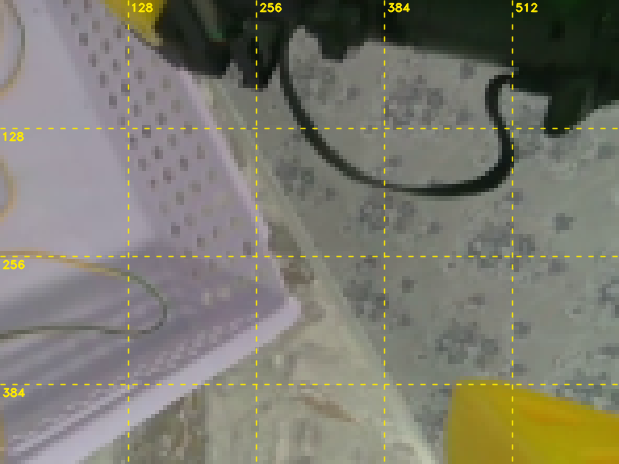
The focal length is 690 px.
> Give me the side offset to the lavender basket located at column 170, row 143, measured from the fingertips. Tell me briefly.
Should be 2.9 centimetres to the left.
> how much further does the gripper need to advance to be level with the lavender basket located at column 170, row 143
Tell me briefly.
About 29.1 centimetres.
